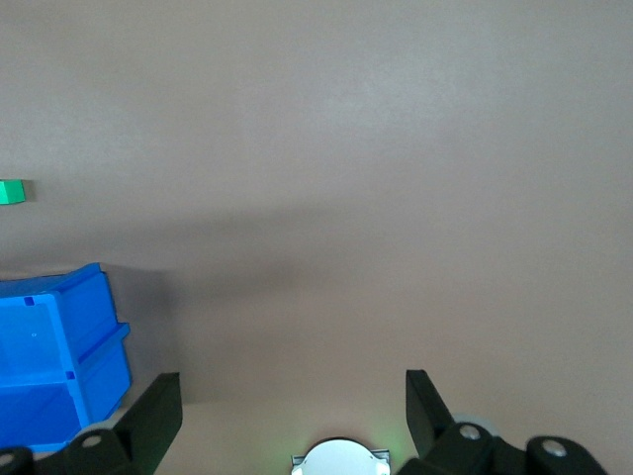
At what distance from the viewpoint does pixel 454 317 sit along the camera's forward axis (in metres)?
0.648

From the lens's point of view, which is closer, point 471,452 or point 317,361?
point 471,452

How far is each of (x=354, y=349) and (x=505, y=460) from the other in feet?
1.931

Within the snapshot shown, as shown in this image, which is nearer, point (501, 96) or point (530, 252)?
point (501, 96)

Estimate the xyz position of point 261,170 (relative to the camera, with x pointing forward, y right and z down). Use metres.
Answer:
(0.606, -0.091, -0.108)

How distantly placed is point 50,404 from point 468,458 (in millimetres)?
781

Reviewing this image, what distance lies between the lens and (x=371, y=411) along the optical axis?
2.298 ft

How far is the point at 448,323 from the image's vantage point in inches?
25.64

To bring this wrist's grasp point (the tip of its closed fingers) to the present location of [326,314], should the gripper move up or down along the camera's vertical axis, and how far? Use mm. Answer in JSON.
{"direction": "down", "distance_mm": 69}

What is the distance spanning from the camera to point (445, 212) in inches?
23.87

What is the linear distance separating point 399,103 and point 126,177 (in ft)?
1.472

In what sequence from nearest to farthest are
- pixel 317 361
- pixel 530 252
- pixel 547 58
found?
1. pixel 547 58
2. pixel 530 252
3. pixel 317 361

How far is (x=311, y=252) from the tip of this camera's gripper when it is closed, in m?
0.471

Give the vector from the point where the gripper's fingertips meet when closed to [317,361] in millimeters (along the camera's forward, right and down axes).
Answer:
(517, 9, 158)

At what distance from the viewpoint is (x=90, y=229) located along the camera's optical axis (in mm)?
644

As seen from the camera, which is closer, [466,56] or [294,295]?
[466,56]

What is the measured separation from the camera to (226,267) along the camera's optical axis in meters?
0.647

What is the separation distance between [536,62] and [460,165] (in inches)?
6.95

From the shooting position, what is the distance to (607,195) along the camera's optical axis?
587 millimetres

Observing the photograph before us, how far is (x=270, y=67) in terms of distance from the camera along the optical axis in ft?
1.866

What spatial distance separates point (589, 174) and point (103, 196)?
0.774 metres

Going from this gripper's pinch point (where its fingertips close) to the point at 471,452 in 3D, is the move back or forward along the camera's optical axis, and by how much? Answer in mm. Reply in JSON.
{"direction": "back", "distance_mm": 68}

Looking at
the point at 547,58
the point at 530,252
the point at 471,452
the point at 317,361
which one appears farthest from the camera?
the point at 317,361

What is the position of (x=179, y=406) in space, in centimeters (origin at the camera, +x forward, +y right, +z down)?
(14.9, -5.5, 6.6)

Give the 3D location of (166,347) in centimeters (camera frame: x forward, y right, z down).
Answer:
(69.1, -27.6, 19.7)

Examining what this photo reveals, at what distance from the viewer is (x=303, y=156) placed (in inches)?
23.52

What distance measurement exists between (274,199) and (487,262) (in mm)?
361
